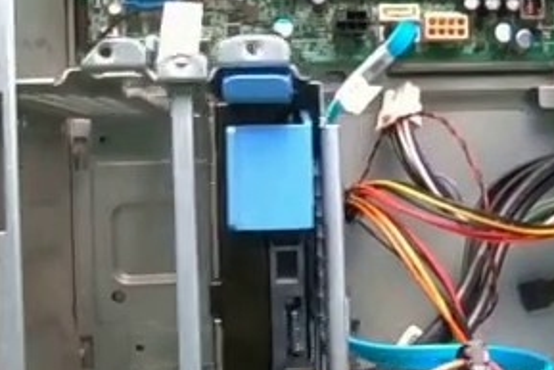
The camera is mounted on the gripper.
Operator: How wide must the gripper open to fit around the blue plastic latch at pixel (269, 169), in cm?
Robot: approx. 2.1 cm
